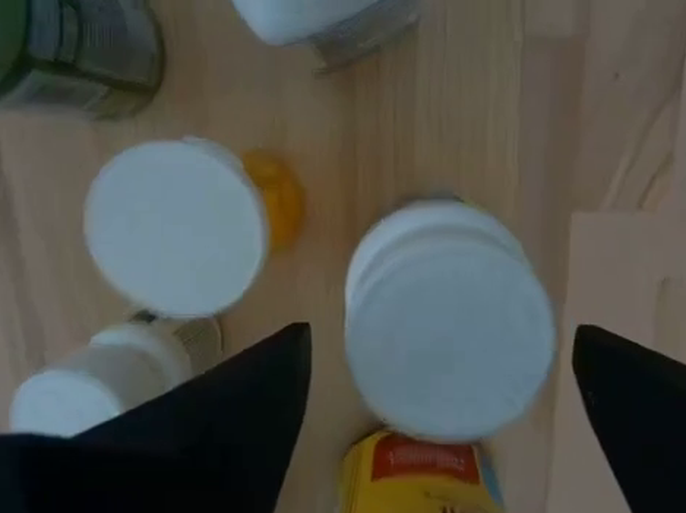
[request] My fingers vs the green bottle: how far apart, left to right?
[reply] That's 4.0 inches left.
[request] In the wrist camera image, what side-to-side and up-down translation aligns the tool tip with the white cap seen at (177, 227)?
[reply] You'd go 2.7 inches left and 1.0 inches up.
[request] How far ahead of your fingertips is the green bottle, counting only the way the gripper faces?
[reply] Approximately 1.4 inches.
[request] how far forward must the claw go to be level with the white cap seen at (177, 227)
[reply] Close to 0.7 inches.
